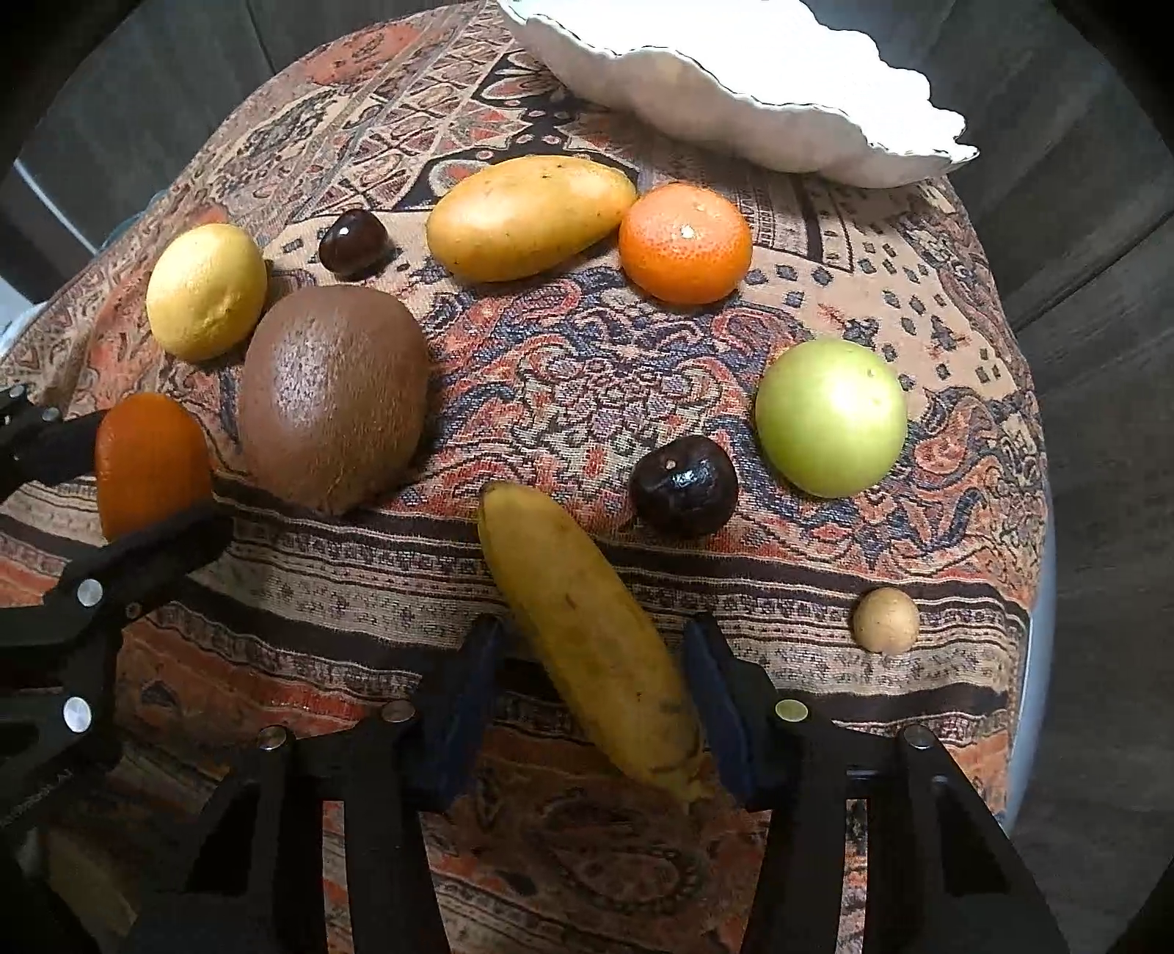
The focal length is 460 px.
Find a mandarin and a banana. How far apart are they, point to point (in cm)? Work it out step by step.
Mandarin: pixel (682, 236), depth ≈ 12.5 cm
Banana: pixel (605, 657), depth ≈ 10.4 cm
Offset in the image plane ≈ 12.5 cm
Depth offset = 12.5 - 10.4 = 2.1 cm
Total distance = √(offset in the image plane² + depth offset²) = √(12.5² + 2.1²) = 12.7 cm
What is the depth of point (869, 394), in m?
0.11
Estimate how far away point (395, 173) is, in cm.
15.8
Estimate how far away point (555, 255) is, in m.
0.13
